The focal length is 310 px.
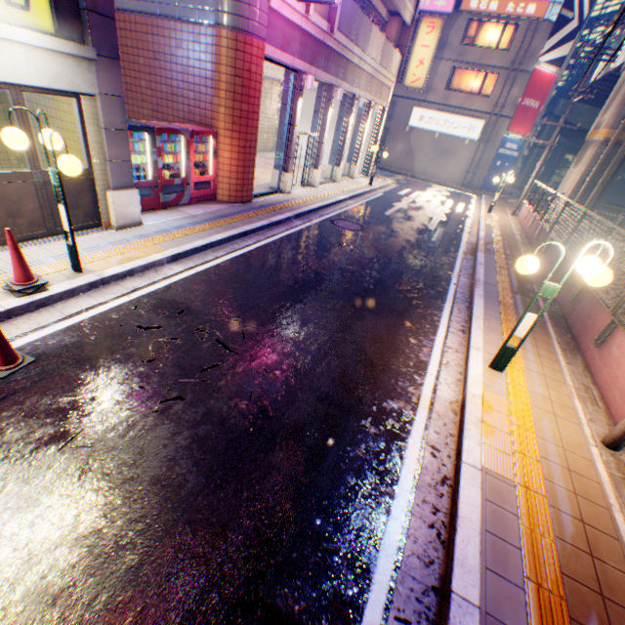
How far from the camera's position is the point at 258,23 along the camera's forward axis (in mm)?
8484

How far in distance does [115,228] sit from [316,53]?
9.86 meters

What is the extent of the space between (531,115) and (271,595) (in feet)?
116

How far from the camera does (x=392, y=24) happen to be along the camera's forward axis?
1856cm

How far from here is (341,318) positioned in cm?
624

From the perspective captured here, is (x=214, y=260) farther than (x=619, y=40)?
No

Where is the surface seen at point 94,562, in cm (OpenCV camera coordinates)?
(-174, 200, 249)

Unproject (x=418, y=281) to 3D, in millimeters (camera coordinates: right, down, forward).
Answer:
(2914, -846, 8594)

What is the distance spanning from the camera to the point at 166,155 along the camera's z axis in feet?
27.6

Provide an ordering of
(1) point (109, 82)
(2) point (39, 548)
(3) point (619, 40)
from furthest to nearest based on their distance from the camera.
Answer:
(3) point (619, 40) > (1) point (109, 82) > (2) point (39, 548)

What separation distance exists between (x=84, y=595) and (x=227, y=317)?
3.81 metres

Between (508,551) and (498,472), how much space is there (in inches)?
34.4

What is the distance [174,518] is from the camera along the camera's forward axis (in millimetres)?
2852

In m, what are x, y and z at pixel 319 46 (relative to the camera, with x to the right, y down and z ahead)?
(0.27, -9.74, 11.44)

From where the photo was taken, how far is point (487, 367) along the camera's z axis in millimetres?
5406

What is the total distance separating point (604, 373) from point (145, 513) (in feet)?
23.2

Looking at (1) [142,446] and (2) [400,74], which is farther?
(2) [400,74]

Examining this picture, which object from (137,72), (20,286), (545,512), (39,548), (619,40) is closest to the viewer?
(39,548)

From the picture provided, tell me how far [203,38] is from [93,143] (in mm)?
4954

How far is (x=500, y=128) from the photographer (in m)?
26.0

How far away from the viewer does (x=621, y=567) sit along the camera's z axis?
3018 mm

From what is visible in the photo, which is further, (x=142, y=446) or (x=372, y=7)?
(x=372, y=7)

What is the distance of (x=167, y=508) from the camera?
9.53 feet
